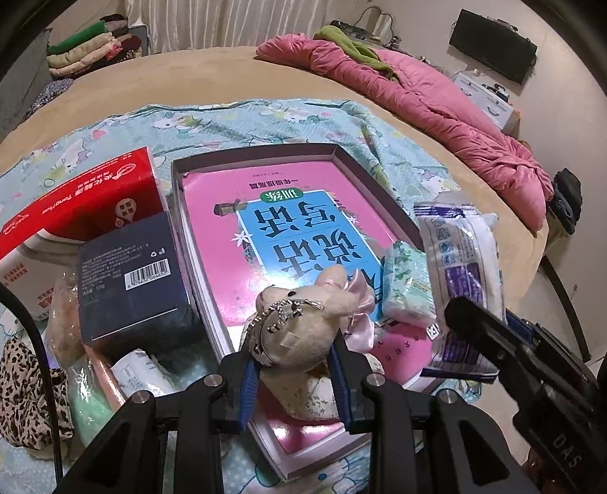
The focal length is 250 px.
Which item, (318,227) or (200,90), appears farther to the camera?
(200,90)

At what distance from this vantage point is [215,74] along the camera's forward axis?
0.604 m

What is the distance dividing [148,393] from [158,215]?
0.119 m

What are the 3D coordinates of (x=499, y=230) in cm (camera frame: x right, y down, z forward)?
(39.5, -4.4, 37.7)

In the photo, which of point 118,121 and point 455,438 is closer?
point 455,438

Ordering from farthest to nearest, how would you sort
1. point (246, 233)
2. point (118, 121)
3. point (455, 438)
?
point (118, 121)
point (246, 233)
point (455, 438)

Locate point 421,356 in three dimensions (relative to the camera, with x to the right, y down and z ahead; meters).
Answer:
(0.108, 0.096, 0.187)

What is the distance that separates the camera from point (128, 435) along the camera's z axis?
0.042 metres

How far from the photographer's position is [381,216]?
29.1cm

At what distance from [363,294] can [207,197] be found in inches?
7.46

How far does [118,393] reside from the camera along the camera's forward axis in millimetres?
91

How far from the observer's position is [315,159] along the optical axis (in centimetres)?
33.1

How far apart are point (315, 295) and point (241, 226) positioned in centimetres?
14.8

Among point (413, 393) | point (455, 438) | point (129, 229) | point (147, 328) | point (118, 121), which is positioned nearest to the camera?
point (455, 438)

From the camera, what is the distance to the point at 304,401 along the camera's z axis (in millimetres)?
116

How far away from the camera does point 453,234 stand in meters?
0.122

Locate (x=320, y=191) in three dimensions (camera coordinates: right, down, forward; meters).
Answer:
(0.020, -0.067, 0.294)

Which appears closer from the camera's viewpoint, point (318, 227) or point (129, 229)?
point (129, 229)

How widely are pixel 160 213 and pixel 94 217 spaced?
5.2 cm

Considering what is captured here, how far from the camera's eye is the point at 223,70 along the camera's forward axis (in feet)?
2.141

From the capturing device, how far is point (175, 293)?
117 millimetres

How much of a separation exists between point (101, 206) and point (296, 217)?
7.29 inches

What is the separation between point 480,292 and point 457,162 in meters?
0.596
